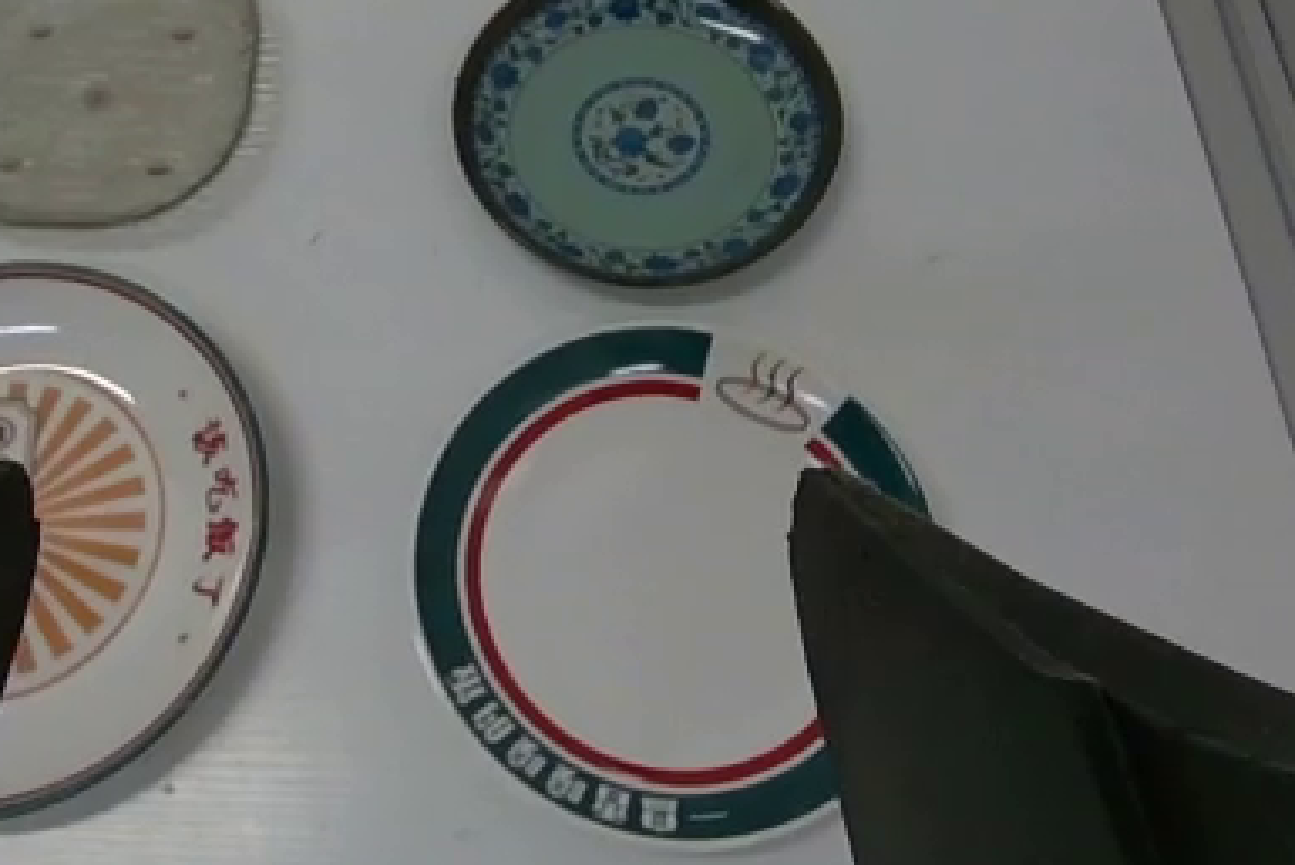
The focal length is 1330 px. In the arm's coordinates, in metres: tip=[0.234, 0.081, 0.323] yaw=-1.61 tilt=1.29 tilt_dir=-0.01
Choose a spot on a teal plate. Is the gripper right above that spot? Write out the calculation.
Teal plate: pixel (647, 109)
Going straight down, the gripper lands at: (516, 767)
Offset right in the picture ≈ 0.055 m
Offset up in the picture ≈ 0.253 m
Picture right, in the arm's axes = (cos(yaw), sin(yaw)) = (cos(-1.61), sin(-1.61)) = (-0.039, -0.999)
Picture up, in the arm's axes = (-sin(yaw), cos(yaw)) = (0.999, -0.039)
Move = offset right × picture right + offset up × picture up = 0.055 × (-0.039, -0.999) + 0.253 × (0.999, -0.039) = (0.251, -0.065) m
Goal = tip + move = (0.234, 0.081) + (0.251, -0.065) = (0.485, 0.016) m
Length of the move = √(0.251² + (-0.065)²) = 0.259 m
Lined up (within 0.02 m)? 0.259 ≥ 0.02, so no
